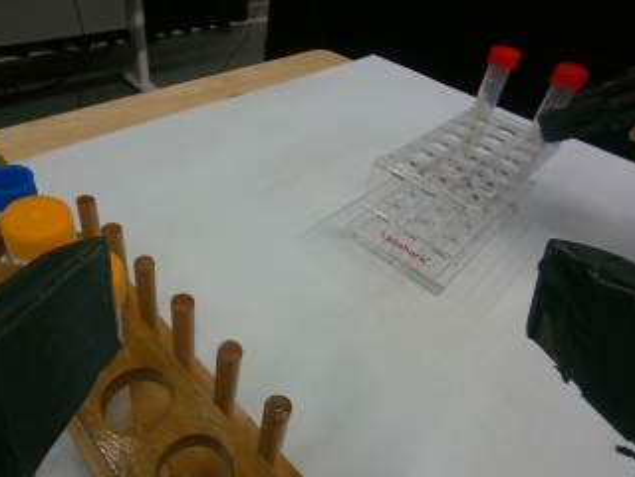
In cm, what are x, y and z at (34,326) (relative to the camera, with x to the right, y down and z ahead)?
(-4.1, 1.3, 5.9)

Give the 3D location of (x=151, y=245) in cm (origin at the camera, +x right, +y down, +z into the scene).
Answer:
(-11.9, 0.5, 30.0)

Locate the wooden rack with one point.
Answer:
(159, 396)

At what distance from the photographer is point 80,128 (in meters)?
0.431

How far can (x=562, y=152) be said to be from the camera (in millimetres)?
521

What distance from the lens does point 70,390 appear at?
0.224ft

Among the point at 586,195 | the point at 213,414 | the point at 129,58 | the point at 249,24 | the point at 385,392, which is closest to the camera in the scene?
the point at 213,414

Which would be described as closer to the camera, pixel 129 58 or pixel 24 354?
pixel 24 354

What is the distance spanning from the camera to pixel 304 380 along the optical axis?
24.5 centimetres

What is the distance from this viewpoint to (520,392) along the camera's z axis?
265 mm

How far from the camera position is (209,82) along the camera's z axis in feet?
1.838

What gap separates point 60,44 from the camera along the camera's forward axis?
1.885 meters

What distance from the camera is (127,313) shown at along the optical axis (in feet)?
0.514

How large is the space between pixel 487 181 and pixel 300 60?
1.491ft

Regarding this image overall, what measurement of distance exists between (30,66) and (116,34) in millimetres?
444

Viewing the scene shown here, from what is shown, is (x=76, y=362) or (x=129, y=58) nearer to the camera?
(x=76, y=362)

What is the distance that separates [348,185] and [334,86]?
0.220 m

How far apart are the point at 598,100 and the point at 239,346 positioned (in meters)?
0.312
